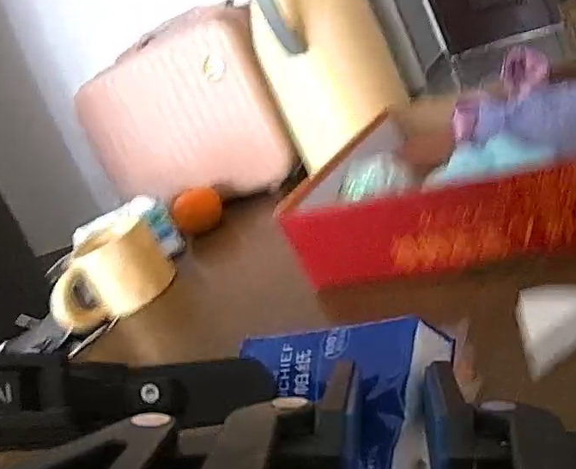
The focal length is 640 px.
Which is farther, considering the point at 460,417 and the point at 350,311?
the point at 350,311

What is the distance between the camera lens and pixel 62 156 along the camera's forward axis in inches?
160.17

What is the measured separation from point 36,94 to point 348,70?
12.272ft

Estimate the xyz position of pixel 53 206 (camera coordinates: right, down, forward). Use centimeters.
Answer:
(-168.3, -19.0, 435.6)

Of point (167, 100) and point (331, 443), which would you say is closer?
point (331, 443)

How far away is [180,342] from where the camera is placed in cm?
54.7

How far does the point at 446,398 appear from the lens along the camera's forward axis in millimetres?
115

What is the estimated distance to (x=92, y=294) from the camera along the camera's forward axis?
676 millimetres

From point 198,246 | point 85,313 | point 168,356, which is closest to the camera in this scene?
point 168,356

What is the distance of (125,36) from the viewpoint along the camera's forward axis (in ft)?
11.059

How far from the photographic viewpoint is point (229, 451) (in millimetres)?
90

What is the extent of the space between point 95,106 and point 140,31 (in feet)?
8.829

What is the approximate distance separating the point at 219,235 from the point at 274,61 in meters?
0.218

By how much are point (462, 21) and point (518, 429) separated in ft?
16.720

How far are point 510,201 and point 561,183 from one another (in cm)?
3.6

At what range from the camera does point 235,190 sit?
83.9 cm

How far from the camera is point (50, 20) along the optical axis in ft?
11.634

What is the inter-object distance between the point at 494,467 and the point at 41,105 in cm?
425.5

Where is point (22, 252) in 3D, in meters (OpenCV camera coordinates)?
(-0.335, 0.024, 0.755)

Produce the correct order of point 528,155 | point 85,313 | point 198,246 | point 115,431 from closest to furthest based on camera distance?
1. point 115,431
2. point 528,155
3. point 85,313
4. point 198,246

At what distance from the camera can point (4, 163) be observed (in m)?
4.348

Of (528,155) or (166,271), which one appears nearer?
(528,155)

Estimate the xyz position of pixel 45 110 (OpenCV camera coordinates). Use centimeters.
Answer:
(-160.2, -78.8, 392.2)
